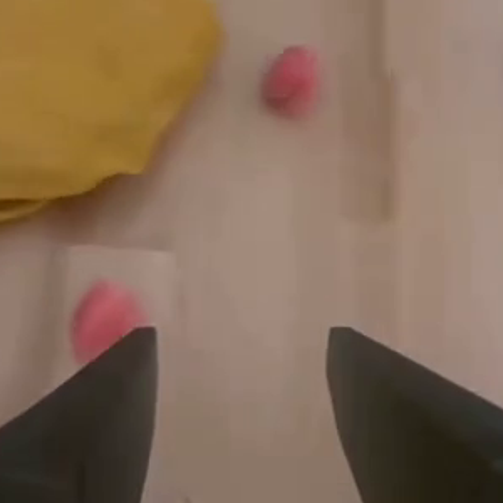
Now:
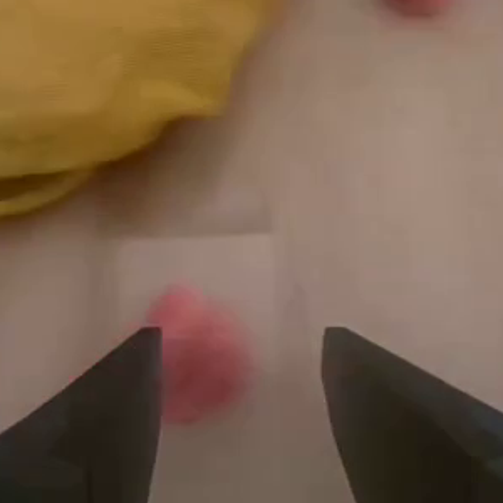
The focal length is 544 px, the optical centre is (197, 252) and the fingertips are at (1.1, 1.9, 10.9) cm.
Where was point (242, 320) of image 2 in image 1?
[148, 306]
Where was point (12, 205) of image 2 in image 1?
out of view
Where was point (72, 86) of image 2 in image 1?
[52, 149]
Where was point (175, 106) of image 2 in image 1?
[115, 166]
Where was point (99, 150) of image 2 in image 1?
[65, 188]
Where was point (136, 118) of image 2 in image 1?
[91, 171]
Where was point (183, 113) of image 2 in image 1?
[120, 171]
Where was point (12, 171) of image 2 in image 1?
[5, 196]
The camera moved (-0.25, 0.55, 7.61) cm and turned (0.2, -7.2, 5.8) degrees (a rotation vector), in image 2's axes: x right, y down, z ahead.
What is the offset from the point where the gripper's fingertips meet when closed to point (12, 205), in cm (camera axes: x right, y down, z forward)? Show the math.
Same point in image 1: out of view, so can't triangulate
Estimated depth ≈ 14.3 cm
Right of the camera = (x - centre x) × depth / focal length = (12 - 197) × 14.3 / 544 = -4.9 cm
Down from the camera = (y - centre y) × depth / focal length = (205 - 252) × 14.3 / 544 = -1.2 cm
From the fingertips = (right, down, depth) - fingertips = (-4.9, -1.2, 14.3) - (1.1, 1.9, 10.9) = (-6.0, -3.1, 3.4) cm
Would the fingertips close on that exact spot? no
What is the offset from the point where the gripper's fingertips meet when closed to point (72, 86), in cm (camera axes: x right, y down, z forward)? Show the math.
Same point in image 1: (52, 149)
Lens distortion: small
Without the rotation = (52, 149) rotated by (-0.2, 7.2, -5.8) degrees = (114, 165)
Shift in y = 165 - 86 = 79 px
Pixels from centre = 165 - 252 = -87 px
Depth = (focal length × move down - pixels from centre × move ahead) / shift = (544 × 0.55 - (-87) × 7.61) / 79 = (299.2 - (-662.07)) / 79 = 961.27 / 79 = 12.2 cm
Right of the camera = (x - centre x) × depth / focal length = (72 - 197) × 12.2 / 544 = -2.8 cm
Down from the camera = (y - centre y) × depth / focal length = (86 - 252) × 12.2 / 544 = -3.7 cm
From the fingertips = (right, down, depth) - fingertips = (-2.8, -3.7, 12.2) - (1.1, 1.9, 10.9) = (-3.9, -5.6, 1.3) cm
Would the fingertips close on that exact spot? no
